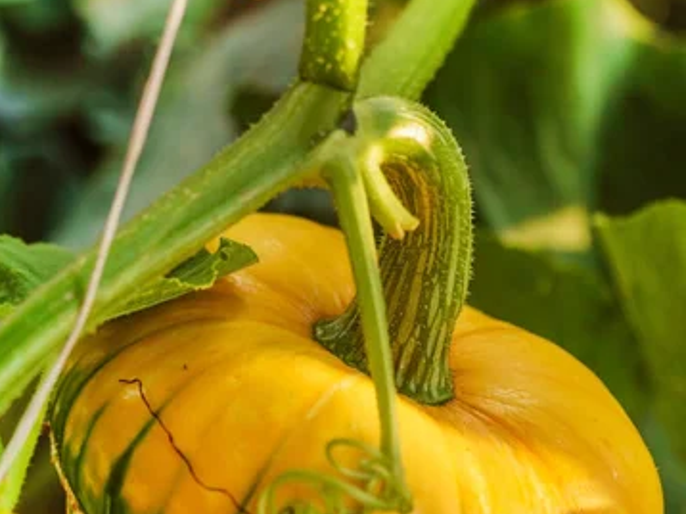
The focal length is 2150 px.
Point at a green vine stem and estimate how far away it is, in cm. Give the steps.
Pixel: (368, 292)
Endpoints: (345, 154), (399, 472)
Size in the image = sqrt((399 - 345)^2 + (472 - 154)^2) = 323 px
Actual size: about 8.7 cm
Distance = focal length * actual size / size in the image = 2150 * 8.7 / 323 = 57.9 cm
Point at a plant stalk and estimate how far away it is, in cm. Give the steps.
Pixel: (420, 252)
Endpoints: (412, 397), (416, 106)
Size in the image = sqrt((416 - 412)^2 + (397 - 106)^2) = 291 px
Actual size: about 8.8 cm
Distance = focal length * actual size / size in the image = 2150 * 8.8 / 291 = 65.0 cm
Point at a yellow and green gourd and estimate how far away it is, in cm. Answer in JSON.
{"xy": [271, 417], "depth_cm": 60.4}
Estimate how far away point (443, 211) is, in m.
0.640
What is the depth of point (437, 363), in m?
0.654
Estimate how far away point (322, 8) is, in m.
0.628
